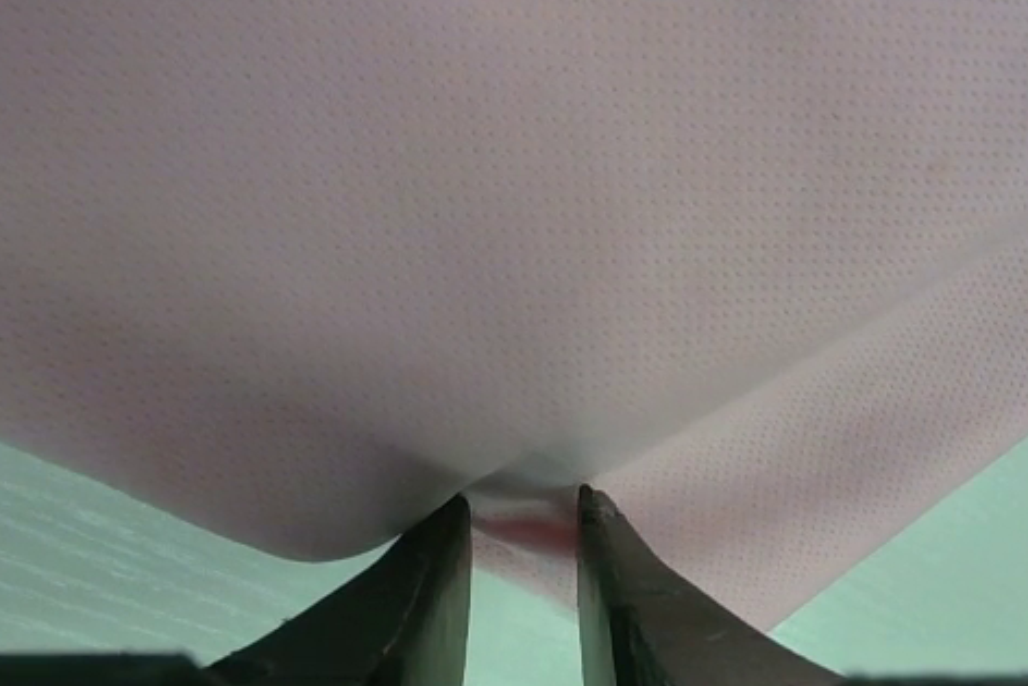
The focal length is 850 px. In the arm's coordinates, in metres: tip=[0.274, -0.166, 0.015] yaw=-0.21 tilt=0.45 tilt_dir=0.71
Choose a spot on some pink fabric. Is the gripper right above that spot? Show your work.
Pink fabric: pixel (312, 212)
Where the gripper would land: (515, 505)
Gap right in the image ≈ -0.028 m
Gap up in the image ≈ 0.058 m
Image right, in the arm's axes = (cos(yaw), sin(yaw)) = (cos(-0.21), sin(-0.21)) = (0.978, -0.208)
Image up, in the arm's axes = (-sin(yaw), cos(yaw)) = (0.208, 0.978)
Move = gap right · image right + gap up · image up = -0.028 · (0.978, -0.208) + 0.058 · (0.208, 0.978) = (-0.015, 0.063) m
New position = tip + move = (0.274, -0.166) + (-0.015, 0.063) = (0.259, -0.103) m
Distance to move = √((-0.015)² + 0.063²) = 0.065 m
Lined up (within 0.02 m)? 0.065 ≥ 0.02, so no
